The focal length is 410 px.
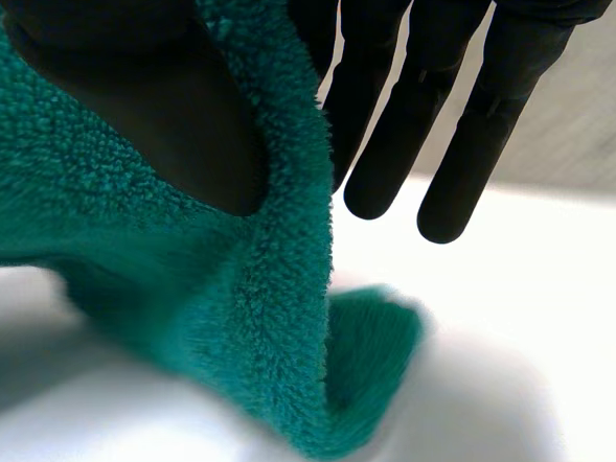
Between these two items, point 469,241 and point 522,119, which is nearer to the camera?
point 469,241

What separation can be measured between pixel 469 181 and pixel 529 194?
0.52 m

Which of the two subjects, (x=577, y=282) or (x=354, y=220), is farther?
(x=354, y=220)

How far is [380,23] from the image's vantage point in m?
0.12

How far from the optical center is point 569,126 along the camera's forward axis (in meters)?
0.53

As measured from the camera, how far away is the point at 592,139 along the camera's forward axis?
1.705ft

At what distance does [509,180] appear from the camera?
0.58m

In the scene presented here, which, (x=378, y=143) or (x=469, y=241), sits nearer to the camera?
(x=378, y=143)

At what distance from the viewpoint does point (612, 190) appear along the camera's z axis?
1.719ft

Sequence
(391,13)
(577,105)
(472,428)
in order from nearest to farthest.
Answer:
(391,13) → (472,428) → (577,105)

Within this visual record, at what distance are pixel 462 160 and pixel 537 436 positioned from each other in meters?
0.12

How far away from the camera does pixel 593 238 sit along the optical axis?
1.269ft

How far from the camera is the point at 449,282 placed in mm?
288

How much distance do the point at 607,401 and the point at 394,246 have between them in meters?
0.19

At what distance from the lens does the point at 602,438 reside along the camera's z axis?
162mm

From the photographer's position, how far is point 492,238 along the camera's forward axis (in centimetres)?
37.6

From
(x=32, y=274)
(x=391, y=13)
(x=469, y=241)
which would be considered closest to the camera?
(x=391, y=13)

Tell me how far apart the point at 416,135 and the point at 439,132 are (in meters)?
0.53

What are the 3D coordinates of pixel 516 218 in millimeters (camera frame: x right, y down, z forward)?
(223, -13, 436)

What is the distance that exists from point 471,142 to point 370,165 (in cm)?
3.1

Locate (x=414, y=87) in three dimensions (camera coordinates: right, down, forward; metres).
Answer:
(0.033, -0.045, 0.127)

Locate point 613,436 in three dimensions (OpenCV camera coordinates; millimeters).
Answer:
(123, 83, 163)

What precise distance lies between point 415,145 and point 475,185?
0.02 meters
